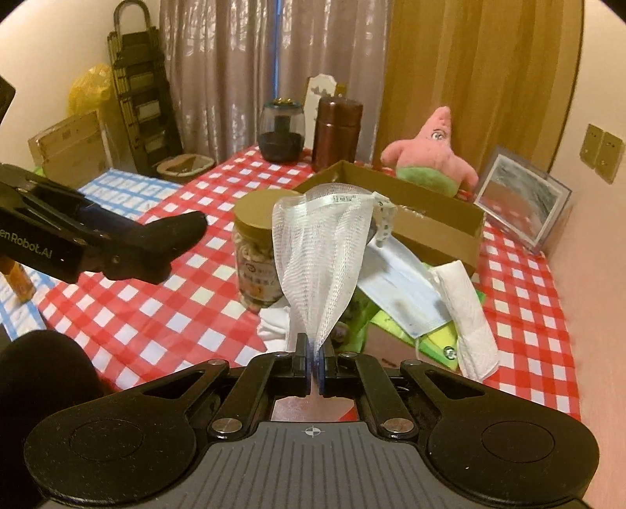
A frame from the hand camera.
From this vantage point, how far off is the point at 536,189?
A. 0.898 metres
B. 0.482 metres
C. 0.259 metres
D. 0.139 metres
B.
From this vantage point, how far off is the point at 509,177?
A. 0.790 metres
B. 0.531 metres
B.
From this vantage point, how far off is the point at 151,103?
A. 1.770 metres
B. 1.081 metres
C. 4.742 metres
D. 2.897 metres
A.
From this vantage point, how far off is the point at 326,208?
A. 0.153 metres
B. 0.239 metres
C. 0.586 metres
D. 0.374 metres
A.
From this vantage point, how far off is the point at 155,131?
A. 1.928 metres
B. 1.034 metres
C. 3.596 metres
A.
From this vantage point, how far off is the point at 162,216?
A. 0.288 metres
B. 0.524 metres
B.
